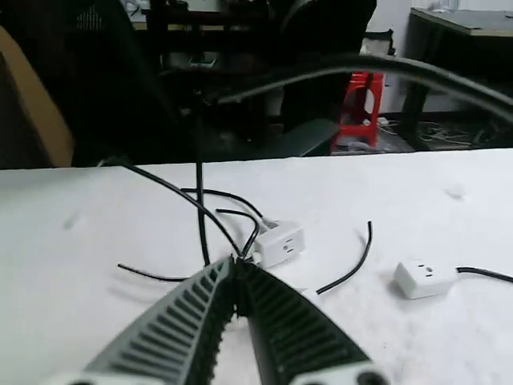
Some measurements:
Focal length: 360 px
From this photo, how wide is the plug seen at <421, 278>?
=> Looks like 3.2 centimeters.
